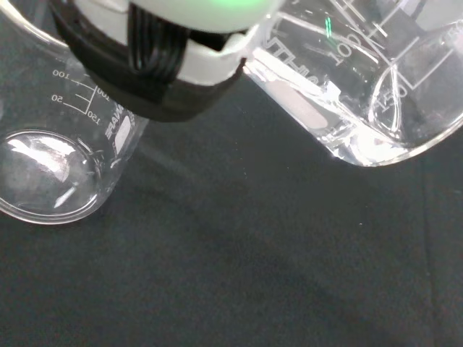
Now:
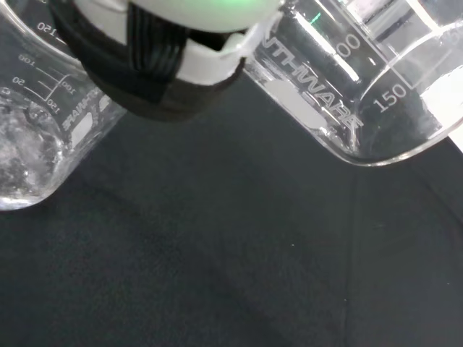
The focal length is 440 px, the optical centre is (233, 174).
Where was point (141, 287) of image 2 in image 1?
[205, 282]
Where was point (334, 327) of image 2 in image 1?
[420, 303]
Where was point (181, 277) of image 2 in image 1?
[245, 269]
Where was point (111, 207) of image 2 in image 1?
[164, 208]
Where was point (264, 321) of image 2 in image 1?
[340, 304]
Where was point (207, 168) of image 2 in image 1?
[257, 158]
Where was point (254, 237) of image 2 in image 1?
[316, 220]
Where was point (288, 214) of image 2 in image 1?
[350, 192]
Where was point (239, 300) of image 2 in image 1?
[310, 286]
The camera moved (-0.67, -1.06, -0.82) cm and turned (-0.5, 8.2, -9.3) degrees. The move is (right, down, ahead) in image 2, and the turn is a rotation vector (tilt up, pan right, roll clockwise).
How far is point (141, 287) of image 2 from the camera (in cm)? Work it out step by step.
Same point in image 1: (205, 282)
Lens distortion: small
Corrected for the turn = (205, 282) rotated by (0.5, -8.2, 9.3) degrees = (124, 269)
Disparity in y = 269 − 287 = -18 px
Pixels from centre = 269 − 174 = 95 px
Depth = (focal length × move down − pixels from centre × move ahead) ÷ disparity = (440 × (-1.06) − 95 × (-0.82)) ÷ (-18) = (-466.4 − (-77.9)) ÷ (-18) = -388.5 ÷ (-18) = 21.6 cm
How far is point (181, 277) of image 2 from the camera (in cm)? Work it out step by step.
Same point in image 1: (245, 269)
Lens distortion: small
Corrected for the turn = (245, 269) rotated by (0.5, -8.2, 9.3) degrees = (167, 261)
Disparity in y = 261 − 277 = -16 px
Pixels from centre = 261 − 174 = 87 px
Depth = (focal length × move down − pixels from centre × move ahead) ÷ disparity = (440 × (-1.06) − 87 × (-0.82)) ÷ (-16) = (-466.4 − (-71.34)) ÷ (-16) = -395.06 ÷ (-16) = 24.7 cm
